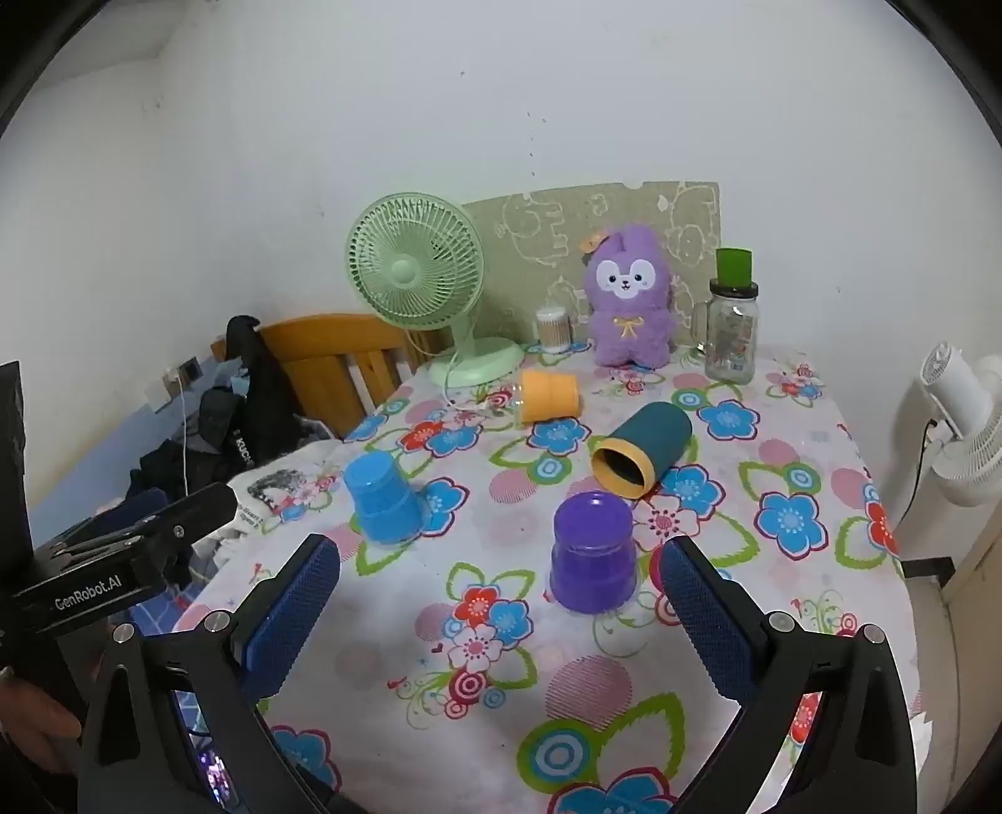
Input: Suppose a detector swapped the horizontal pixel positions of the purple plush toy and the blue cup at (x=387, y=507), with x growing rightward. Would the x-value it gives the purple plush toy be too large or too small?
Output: Too small
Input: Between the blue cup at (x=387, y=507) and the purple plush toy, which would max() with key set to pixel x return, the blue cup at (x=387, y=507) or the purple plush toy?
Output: The purple plush toy
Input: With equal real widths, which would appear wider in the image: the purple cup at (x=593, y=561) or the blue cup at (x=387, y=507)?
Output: The purple cup
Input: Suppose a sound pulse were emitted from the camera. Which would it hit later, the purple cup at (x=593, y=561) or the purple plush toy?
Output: The purple plush toy
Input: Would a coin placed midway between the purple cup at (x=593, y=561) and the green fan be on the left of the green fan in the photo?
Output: No
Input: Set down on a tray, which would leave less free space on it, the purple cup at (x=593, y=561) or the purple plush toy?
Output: The purple plush toy
